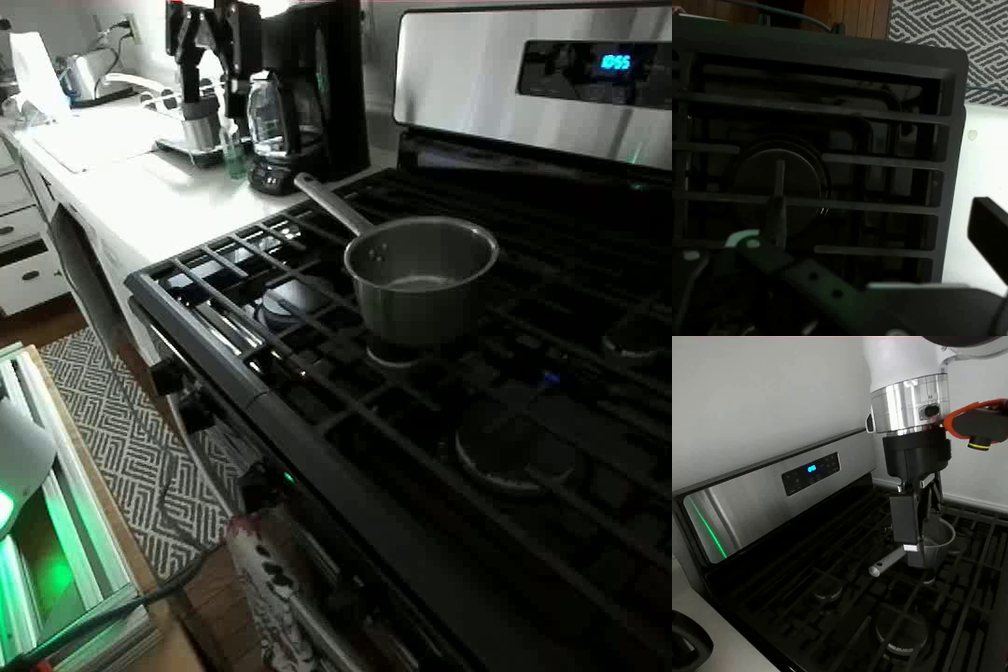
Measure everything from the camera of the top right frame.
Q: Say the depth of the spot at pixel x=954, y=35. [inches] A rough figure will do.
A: around 54 in
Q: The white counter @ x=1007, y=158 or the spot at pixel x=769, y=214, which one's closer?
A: the spot at pixel x=769, y=214
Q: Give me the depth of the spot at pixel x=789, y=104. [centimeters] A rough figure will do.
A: around 35 cm
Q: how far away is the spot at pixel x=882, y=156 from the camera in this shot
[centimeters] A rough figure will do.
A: around 38 cm
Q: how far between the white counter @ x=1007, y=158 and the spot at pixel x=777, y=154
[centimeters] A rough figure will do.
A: around 27 cm
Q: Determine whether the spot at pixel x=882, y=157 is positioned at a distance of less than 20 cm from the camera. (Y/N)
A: N
